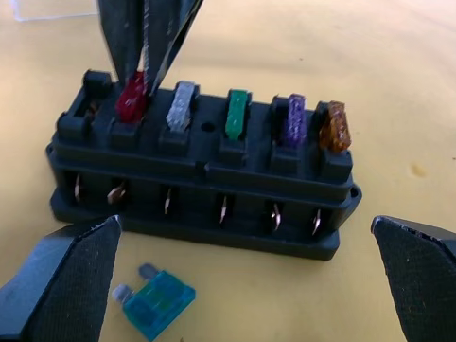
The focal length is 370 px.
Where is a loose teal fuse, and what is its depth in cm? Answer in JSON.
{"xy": [153, 305], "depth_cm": 10.8}
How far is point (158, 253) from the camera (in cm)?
12.6
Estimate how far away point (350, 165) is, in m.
0.109
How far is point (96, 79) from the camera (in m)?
0.123
